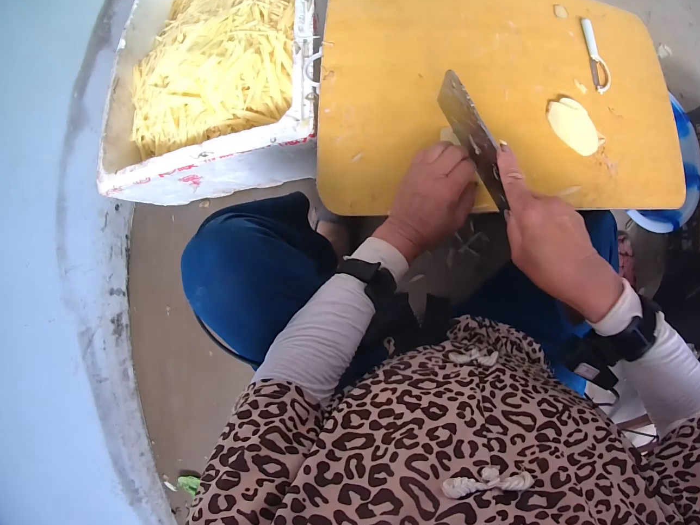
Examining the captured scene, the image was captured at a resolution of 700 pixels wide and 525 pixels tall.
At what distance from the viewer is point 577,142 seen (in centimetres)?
35.3

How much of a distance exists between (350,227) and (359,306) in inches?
13.09

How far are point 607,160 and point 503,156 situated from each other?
238 mm

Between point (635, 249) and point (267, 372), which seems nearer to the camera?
point (267, 372)

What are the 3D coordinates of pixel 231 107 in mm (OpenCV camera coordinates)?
(-196, -232, 460)

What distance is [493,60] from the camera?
37.2 cm

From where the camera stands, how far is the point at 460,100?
30.4 cm

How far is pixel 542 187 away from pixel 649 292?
1.834 ft

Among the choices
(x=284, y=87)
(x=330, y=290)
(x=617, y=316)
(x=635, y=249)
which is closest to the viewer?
(x=617, y=316)

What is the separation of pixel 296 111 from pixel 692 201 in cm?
85.8

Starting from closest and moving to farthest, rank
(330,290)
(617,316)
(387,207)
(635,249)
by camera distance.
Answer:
1. (617,316)
2. (330,290)
3. (387,207)
4. (635,249)

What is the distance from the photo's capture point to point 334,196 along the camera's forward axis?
16.25 inches

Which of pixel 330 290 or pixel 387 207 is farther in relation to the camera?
pixel 387 207

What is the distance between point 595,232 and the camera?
388mm

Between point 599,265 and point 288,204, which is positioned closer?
point 599,265

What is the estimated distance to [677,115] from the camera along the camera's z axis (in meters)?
0.451

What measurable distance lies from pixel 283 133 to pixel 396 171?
162mm

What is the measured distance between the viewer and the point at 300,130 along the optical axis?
42.0cm

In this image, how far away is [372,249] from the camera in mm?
347

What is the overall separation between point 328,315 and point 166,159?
1.236 ft

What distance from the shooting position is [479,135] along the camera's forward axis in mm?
310

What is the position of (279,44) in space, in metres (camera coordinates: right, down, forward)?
(-0.132, -0.344, 0.452)

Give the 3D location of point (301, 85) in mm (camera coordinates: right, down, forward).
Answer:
(-77, -238, 411)
